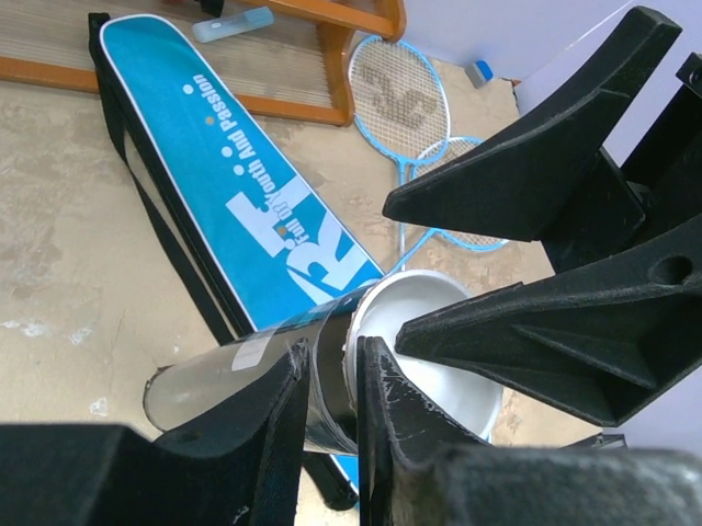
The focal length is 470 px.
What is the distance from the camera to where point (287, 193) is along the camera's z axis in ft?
1.919

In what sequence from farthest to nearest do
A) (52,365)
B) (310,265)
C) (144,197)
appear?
(310,265)
(144,197)
(52,365)

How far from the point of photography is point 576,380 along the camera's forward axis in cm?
15.7

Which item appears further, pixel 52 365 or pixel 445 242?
pixel 445 242

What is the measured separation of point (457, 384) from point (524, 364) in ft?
0.093

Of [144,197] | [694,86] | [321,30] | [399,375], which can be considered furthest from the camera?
[321,30]

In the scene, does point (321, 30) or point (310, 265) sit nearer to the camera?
point (310, 265)

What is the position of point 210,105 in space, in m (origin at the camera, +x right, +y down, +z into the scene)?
(-0.159, -0.178, 0.539)

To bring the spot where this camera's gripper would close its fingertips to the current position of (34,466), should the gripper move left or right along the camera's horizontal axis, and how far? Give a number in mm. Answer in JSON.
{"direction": "left", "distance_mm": 20}

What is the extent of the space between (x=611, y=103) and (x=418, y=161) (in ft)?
1.923

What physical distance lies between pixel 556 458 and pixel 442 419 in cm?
5.6

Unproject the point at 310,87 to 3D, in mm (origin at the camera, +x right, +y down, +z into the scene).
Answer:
(-55, -247, 664)

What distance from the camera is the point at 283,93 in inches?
24.88

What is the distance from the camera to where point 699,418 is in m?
0.712

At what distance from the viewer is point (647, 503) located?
0.100ft

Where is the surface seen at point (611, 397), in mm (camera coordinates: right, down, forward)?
(87, 45, 153)

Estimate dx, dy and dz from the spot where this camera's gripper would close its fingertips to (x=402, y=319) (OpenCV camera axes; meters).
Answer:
(0.021, -0.005, 0.026)

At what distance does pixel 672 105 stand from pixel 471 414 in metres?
0.137

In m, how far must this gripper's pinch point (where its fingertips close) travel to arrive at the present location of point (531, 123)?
0.113

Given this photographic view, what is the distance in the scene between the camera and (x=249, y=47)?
62.5cm

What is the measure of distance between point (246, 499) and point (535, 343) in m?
0.111

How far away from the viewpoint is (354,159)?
0.687 metres

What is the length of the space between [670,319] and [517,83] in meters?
1.003

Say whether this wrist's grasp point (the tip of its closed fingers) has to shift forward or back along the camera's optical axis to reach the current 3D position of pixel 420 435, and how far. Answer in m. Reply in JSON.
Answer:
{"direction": "back", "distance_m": 0.070}

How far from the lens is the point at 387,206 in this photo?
0.649 ft

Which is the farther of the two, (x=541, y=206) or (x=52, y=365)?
(x=52, y=365)

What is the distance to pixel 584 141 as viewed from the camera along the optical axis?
0.179 m
